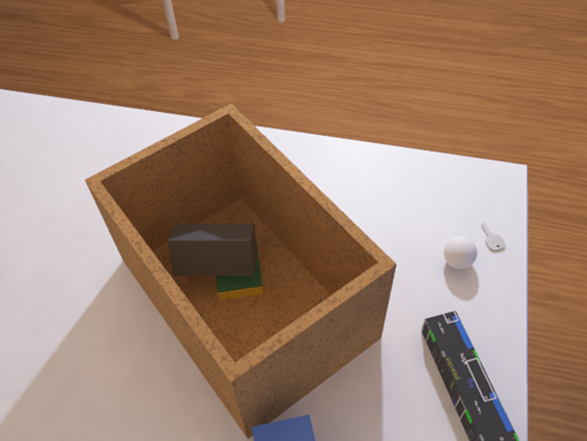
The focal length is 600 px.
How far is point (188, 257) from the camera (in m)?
0.736
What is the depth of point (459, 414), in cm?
67.4
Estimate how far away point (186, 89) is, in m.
1.935
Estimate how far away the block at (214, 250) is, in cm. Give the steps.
Physical size ≈ 10.6 cm
Edge pixels: (169, 250), (256, 250)
Size in pixels = 256 − 169 = 87 px
Depth = focal length × physical size / size in pixels = 600 × 10.6 / 87 = 73.1 cm
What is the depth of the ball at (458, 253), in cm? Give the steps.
Physical size ≈ 4.2 cm
Edge pixels: (448, 264), (472, 240)
Size in pixels = √((472 − 448)² + (264 − 240)²) = 34 px
Depth = focal length × physical size / size in pixels = 600 × 4.2 / 34 = 74.1 cm
